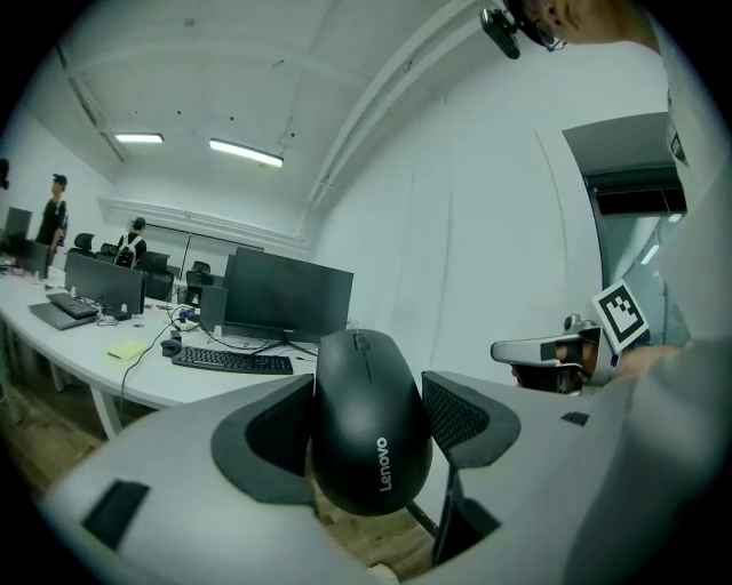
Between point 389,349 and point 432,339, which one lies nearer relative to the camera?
point 389,349

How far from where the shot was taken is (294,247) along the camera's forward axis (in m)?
3.135

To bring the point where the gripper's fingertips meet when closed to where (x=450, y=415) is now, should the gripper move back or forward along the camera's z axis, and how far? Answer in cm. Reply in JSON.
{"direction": "back", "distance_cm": 3.4}

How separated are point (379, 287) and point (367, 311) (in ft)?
0.660

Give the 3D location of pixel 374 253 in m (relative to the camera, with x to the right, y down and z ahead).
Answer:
(0.058, -0.303, 1.323)

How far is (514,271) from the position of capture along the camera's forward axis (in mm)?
489

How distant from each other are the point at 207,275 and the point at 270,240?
124.1cm

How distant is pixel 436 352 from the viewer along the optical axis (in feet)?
2.272

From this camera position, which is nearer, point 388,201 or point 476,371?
point 476,371

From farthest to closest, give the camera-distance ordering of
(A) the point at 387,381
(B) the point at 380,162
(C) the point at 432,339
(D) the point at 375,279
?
(B) the point at 380,162, (D) the point at 375,279, (C) the point at 432,339, (A) the point at 387,381

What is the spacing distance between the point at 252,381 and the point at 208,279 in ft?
9.195

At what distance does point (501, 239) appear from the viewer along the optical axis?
1.767 feet

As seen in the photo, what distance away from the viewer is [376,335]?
127 millimetres

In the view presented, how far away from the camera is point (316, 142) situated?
2.056 metres

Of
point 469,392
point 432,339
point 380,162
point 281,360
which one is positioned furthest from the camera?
point 380,162

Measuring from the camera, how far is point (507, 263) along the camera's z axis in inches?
20.18

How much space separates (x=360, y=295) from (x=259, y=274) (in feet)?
2.659

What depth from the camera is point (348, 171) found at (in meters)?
2.387

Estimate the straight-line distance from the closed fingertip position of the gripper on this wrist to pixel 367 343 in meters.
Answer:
0.021

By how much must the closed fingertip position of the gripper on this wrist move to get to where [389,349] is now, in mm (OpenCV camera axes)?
(8, -13, 8)

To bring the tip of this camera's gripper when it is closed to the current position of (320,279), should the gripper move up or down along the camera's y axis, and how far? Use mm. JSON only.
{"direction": "up", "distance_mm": 117}

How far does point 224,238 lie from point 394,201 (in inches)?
116.29

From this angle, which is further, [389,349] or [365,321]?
[365,321]

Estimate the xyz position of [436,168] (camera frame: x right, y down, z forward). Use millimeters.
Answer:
(426, -763, 890)

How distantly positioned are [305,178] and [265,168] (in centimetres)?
76.6

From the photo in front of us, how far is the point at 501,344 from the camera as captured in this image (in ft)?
0.567

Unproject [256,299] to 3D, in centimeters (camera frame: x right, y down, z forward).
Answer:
(-49.6, 3.6, 70.1)
